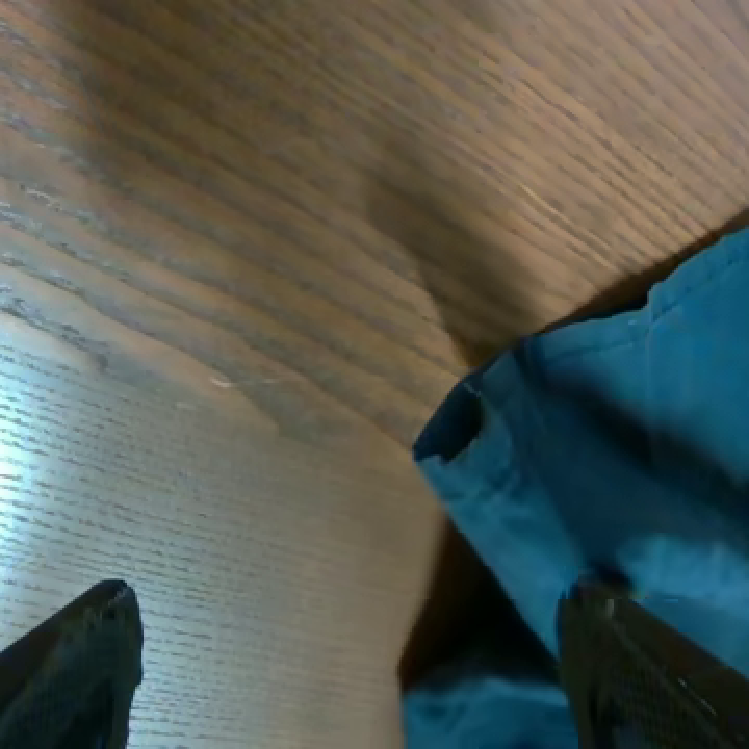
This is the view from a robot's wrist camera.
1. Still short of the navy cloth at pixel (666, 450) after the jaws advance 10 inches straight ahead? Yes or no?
no
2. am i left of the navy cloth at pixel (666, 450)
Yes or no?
yes
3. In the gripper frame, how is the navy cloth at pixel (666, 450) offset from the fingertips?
right by 5.0 inches, down by 2.9 inches, forward by 6.2 inches
